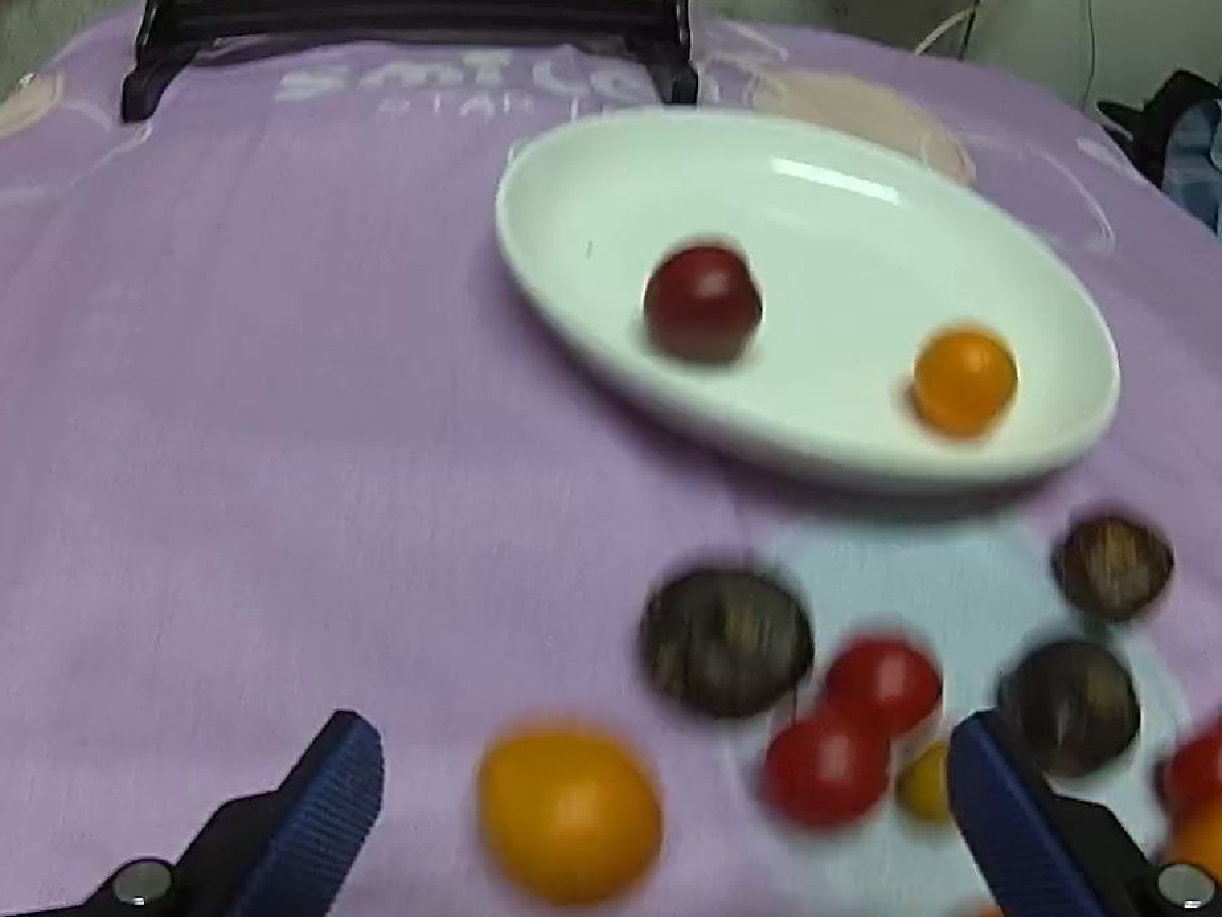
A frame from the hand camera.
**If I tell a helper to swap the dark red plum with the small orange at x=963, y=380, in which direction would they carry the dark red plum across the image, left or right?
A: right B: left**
A

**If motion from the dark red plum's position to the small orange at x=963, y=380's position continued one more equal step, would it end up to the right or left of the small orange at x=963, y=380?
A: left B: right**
B

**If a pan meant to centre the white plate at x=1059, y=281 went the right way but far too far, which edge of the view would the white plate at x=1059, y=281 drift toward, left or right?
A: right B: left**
B

